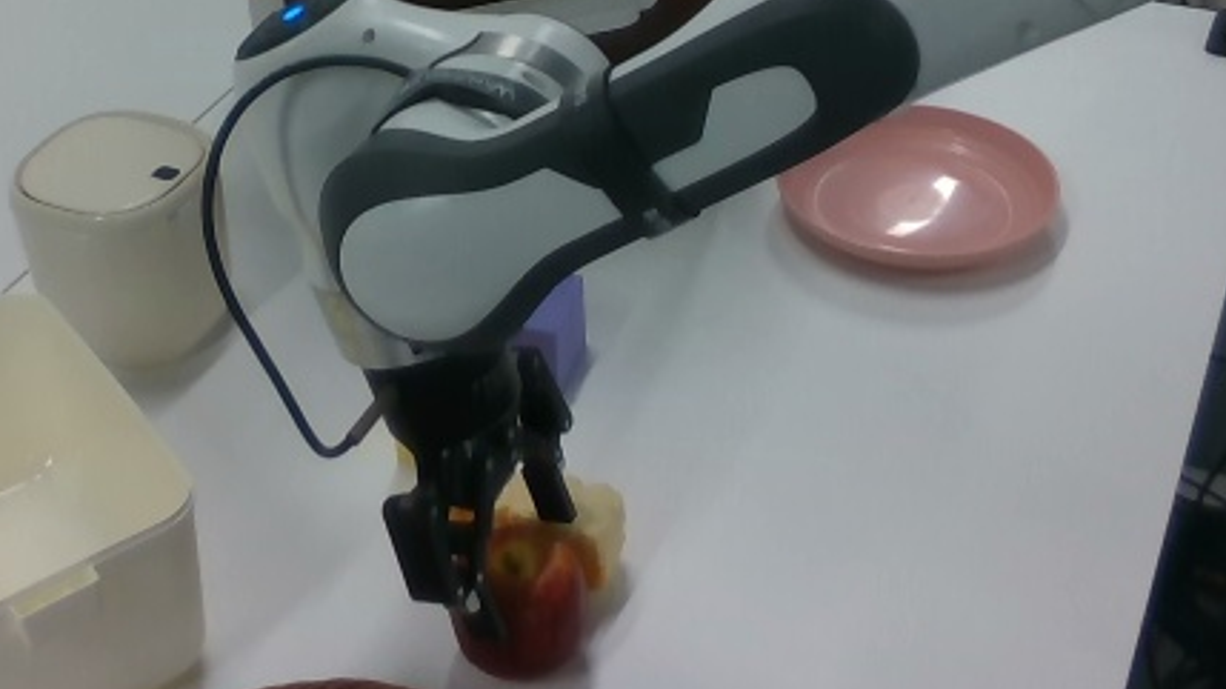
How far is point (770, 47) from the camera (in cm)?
62.1
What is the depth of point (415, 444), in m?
0.87
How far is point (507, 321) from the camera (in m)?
0.71
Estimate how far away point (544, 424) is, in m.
0.97
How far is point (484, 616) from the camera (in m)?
0.90
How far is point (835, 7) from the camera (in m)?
0.61
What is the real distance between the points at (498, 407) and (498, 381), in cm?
1.3
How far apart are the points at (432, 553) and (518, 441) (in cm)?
8.4
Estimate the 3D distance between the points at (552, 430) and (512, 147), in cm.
33.8
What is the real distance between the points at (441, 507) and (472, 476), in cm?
3.0
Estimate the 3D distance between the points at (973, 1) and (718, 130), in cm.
9.9
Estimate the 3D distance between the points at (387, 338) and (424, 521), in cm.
9.4
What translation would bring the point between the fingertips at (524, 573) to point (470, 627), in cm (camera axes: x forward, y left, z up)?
-4.2, 3.2, -1.7
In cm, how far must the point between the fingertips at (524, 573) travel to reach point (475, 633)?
5.6
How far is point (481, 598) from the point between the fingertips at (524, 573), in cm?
5.8
